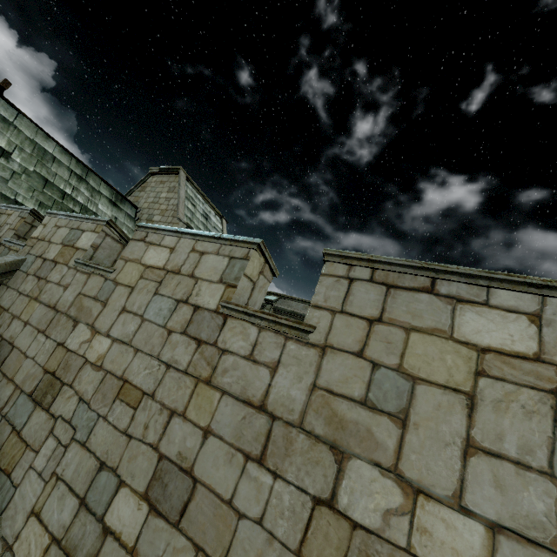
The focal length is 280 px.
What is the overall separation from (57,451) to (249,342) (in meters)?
2.51

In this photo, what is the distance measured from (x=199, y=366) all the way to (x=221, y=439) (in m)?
0.72

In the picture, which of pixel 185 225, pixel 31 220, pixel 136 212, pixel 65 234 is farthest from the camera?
pixel 136 212

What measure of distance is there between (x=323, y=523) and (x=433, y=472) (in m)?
0.84

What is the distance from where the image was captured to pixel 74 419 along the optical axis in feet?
10.5

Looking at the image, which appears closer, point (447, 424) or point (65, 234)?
point (447, 424)

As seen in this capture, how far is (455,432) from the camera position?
1.90 meters

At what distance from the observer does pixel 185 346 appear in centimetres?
307

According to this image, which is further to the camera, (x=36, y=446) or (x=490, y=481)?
(x=36, y=446)

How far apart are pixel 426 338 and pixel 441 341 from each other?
4.3 inches

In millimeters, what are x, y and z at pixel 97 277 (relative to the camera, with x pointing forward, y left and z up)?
(4266, 2766, 20)

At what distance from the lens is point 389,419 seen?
2.09 metres

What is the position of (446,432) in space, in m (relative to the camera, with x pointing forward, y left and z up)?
(1.92, -1.16, -1.06)

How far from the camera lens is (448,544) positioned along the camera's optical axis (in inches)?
66.4

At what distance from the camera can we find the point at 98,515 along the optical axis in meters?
2.57

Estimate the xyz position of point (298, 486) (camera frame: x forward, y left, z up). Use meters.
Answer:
(2.10, -0.15, -1.57)

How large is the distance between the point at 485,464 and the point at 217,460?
78.4 inches

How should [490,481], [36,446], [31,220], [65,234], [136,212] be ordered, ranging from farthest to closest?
[136,212] → [31,220] → [65,234] → [36,446] → [490,481]

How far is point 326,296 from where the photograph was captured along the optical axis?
2.71 meters

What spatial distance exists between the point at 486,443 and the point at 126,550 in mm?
2958

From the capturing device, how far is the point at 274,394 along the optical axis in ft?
8.10

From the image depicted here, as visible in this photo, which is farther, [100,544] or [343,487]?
[100,544]

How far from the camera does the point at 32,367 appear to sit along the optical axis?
12.8 ft
